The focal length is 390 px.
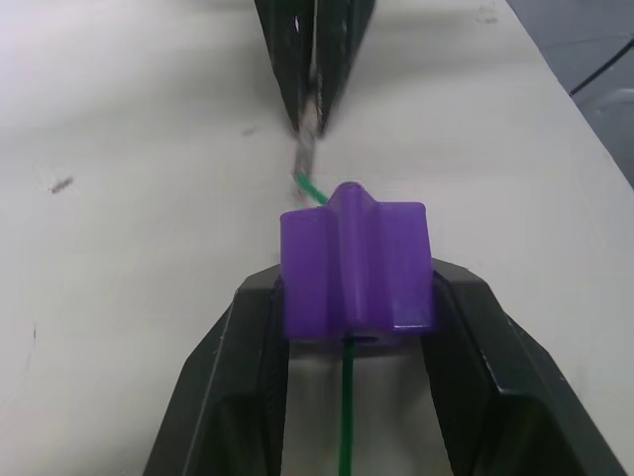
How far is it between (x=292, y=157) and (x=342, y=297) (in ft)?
0.194

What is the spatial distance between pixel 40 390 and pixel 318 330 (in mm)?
74

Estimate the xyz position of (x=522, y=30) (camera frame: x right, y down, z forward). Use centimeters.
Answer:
(7.5, -7.5, 14.1)

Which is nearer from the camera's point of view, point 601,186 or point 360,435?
point 360,435

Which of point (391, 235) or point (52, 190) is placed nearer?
point (391, 235)

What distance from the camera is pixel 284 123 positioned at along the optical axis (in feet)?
0.410

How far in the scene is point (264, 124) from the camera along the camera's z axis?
4.95 inches

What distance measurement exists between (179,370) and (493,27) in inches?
6.10

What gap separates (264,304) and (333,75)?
0.069 metres

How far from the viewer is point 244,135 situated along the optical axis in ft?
0.407

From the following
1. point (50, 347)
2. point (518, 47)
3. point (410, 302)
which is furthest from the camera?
point (518, 47)

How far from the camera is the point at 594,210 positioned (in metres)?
0.106

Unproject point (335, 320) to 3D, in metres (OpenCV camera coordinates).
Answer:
(0.003, 0.016, 0.074)

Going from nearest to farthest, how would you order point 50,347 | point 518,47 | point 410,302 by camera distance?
point 410,302
point 50,347
point 518,47

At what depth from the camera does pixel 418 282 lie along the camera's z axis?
3.06 inches

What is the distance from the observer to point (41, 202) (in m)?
0.120

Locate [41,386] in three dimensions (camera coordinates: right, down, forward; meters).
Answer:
(-0.068, 0.037, 0.095)

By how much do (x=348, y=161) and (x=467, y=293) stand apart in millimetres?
59

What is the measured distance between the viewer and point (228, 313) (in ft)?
0.244

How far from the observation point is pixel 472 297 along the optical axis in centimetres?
7.1

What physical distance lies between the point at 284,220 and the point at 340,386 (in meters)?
0.040

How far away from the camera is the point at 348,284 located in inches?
2.85
